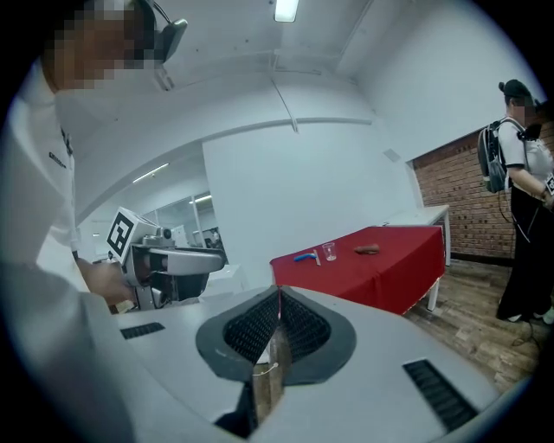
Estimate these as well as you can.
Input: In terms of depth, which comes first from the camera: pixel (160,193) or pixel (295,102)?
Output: pixel (295,102)
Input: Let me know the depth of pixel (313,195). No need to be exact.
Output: 1.3 m
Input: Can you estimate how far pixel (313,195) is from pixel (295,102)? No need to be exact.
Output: 1.2 m
